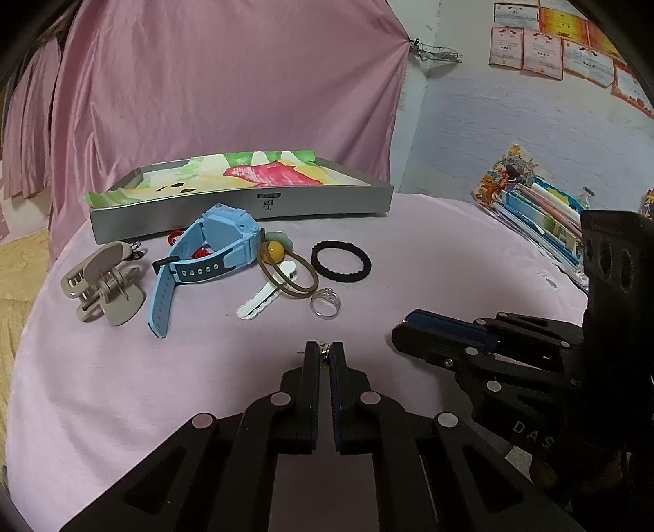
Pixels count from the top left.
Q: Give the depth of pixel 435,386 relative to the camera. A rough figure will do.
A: It's about 13 cm away.
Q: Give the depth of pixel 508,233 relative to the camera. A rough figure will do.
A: It's about 41 cm away.
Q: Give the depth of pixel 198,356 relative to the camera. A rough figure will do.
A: It's about 12 cm away.
